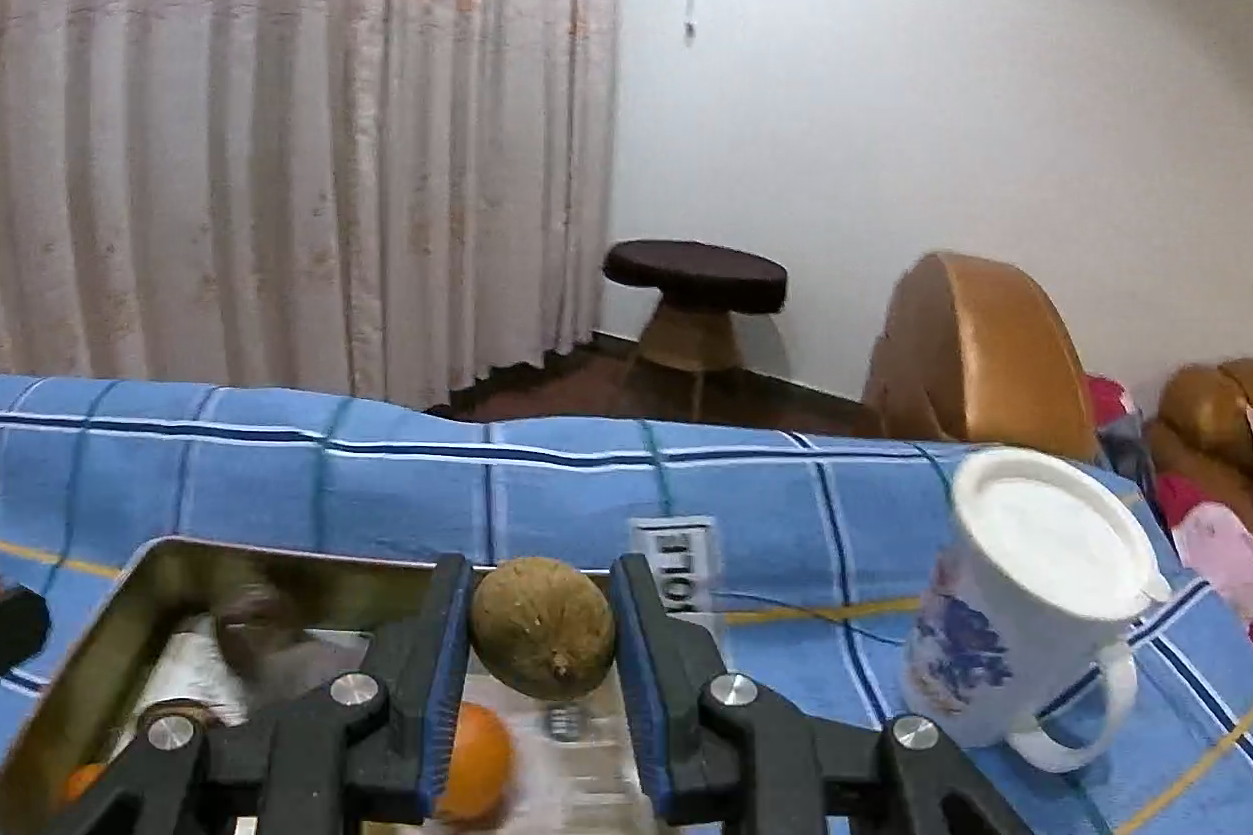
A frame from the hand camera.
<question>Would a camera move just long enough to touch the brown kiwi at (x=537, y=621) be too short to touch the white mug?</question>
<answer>yes</answer>
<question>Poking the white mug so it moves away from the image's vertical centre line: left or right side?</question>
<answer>left</answer>
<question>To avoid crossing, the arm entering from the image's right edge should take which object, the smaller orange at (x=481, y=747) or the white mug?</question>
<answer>the white mug</answer>
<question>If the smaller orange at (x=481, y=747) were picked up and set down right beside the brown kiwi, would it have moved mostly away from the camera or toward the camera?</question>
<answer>toward the camera</answer>
